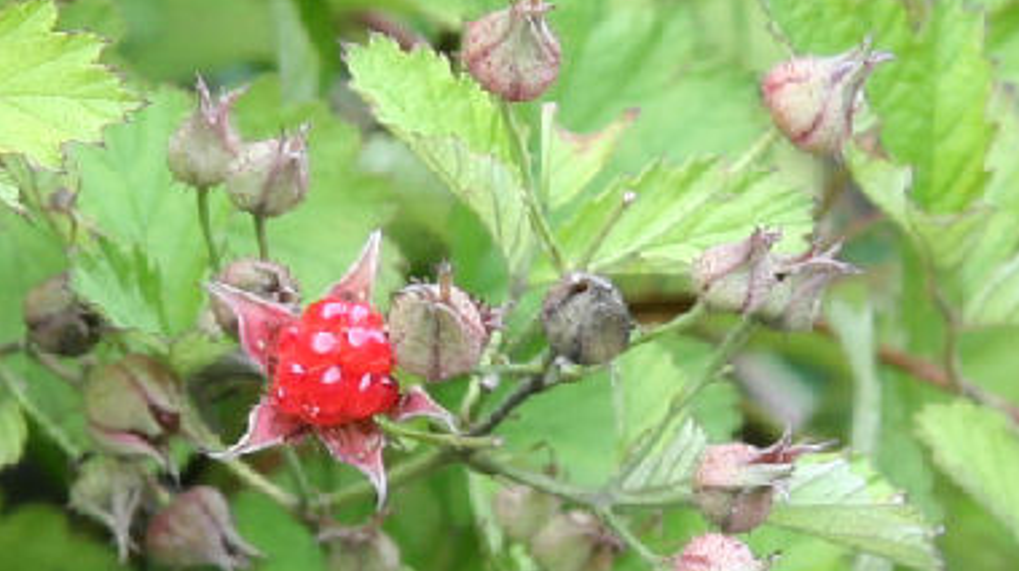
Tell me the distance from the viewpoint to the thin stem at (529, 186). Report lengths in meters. 0.272
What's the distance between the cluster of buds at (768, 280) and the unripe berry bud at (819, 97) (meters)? 0.025
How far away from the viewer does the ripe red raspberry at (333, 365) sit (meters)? 0.254
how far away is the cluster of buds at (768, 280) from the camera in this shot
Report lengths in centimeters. 26.3
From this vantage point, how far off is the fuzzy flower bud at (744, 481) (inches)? 10.4
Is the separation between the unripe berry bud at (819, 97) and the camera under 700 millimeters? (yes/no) Yes.
